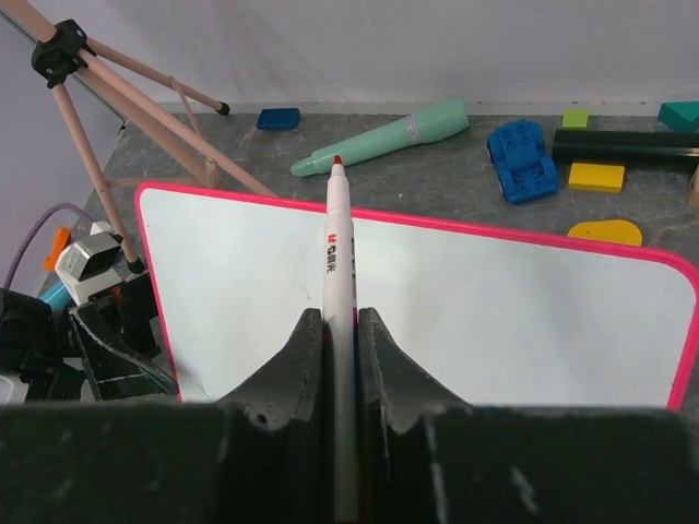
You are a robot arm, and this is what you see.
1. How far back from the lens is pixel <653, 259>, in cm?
Pixel <653, 259> sits about 22.5 cm away.
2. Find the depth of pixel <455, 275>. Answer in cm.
Close to 28.7 cm.
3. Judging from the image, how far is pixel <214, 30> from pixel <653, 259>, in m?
0.625 m
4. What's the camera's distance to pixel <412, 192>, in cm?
Depth: 57.5 cm.
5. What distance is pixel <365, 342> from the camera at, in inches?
I'd say 4.3 in.
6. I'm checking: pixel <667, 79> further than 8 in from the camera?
Yes.
